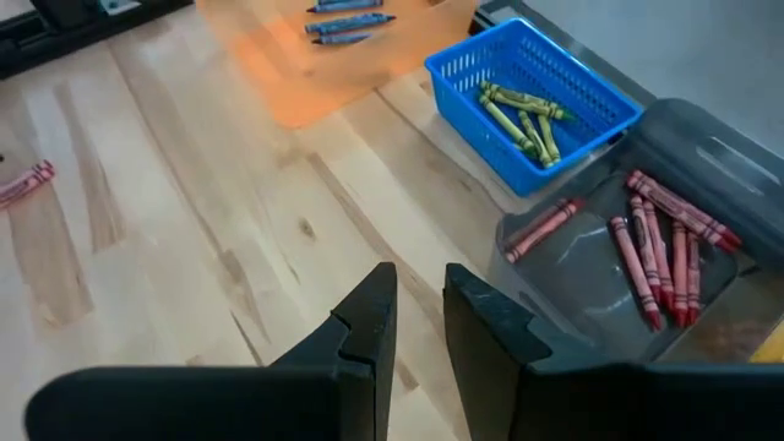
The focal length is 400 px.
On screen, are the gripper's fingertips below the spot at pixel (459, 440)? no
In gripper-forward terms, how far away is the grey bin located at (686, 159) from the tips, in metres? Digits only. 0.204
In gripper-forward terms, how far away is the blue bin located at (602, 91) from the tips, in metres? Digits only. 0.254
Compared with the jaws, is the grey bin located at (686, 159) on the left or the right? right
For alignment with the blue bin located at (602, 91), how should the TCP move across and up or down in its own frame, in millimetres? 167 to the right, then 39 up
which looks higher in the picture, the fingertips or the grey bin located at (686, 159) the grey bin located at (686, 159)
